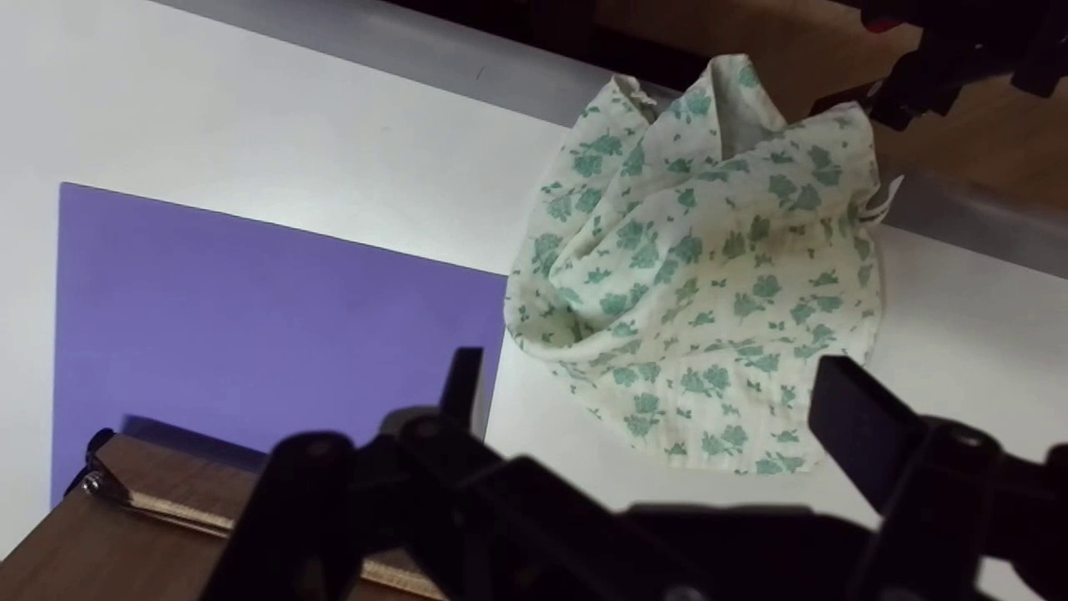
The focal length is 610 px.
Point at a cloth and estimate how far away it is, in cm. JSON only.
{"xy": [695, 278], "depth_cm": 27.4}
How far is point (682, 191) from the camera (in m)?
0.280
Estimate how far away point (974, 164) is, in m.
1.011
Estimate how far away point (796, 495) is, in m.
0.367
